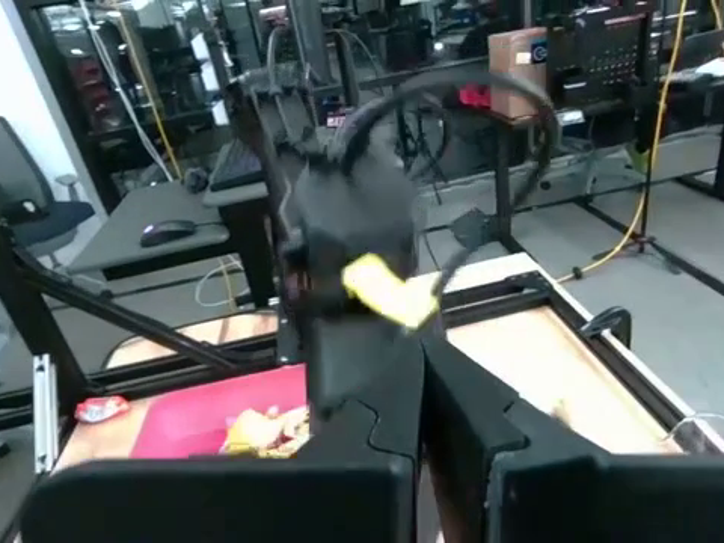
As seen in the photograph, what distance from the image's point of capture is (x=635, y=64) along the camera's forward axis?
2.15 m

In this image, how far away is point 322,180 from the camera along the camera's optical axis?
0.863ft

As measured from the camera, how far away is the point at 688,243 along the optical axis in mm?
2469

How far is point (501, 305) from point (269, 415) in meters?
0.39

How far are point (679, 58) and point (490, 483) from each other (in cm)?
294.4

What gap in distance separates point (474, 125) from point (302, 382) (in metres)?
3.34

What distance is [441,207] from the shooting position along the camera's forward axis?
132.27 inches

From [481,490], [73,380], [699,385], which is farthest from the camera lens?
[699,385]

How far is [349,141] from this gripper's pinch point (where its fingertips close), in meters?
0.19

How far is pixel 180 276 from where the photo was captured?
3127 millimetres

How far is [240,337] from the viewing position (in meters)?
0.84

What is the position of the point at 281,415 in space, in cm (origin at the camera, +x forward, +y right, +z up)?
(62.3, -10.2, -18.2)

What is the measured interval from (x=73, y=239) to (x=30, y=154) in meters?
0.67

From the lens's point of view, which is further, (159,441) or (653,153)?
(653,153)

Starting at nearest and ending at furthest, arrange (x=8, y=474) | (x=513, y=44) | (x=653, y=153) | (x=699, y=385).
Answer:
(x=699, y=385), (x=8, y=474), (x=513, y=44), (x=653, y=153)

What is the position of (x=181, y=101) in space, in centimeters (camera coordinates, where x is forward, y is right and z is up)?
(334.2, -121.6, 114.8)

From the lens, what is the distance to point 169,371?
76.2cm

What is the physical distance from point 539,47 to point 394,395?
2.47 meters

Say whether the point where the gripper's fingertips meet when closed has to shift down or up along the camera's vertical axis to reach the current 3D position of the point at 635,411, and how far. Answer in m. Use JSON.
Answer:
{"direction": "down", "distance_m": 0.142}

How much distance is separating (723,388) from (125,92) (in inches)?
140.46

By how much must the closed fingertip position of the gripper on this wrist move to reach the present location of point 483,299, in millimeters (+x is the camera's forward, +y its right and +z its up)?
(686, 185, -27)

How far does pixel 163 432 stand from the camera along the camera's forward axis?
1.995 feet

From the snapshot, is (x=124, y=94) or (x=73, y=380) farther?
(x=124, y=94)

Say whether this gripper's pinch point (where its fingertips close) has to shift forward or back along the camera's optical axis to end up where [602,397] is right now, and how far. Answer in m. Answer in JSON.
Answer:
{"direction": "forward", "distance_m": 0.466}

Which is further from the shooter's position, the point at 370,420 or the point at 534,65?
the point at 534,65

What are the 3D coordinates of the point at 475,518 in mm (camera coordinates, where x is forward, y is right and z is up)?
(66, 16, -34)

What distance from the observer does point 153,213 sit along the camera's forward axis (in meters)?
1.32
